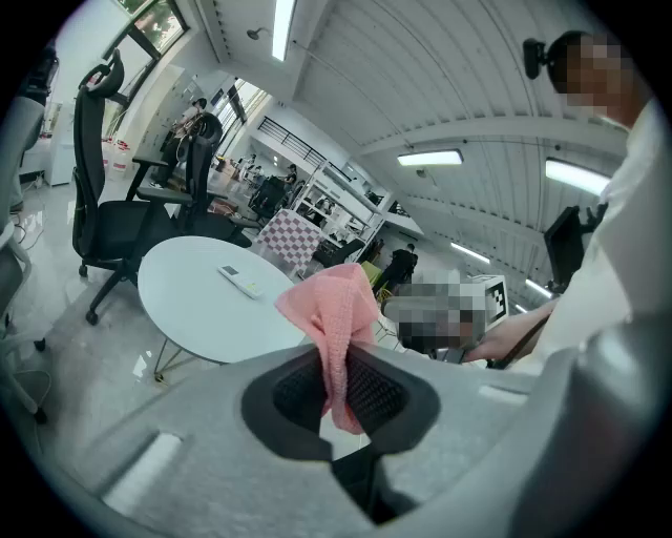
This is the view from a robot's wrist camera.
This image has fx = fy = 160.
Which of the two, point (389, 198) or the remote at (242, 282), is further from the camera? point (389, 198)
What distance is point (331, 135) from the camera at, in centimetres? ~323.3 centimetres
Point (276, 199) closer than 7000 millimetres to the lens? yep
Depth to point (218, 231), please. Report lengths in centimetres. ~96.4 centimetres
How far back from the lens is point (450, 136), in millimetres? ~1394 millimetres
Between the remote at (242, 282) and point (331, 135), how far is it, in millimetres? ~4287 millimetres
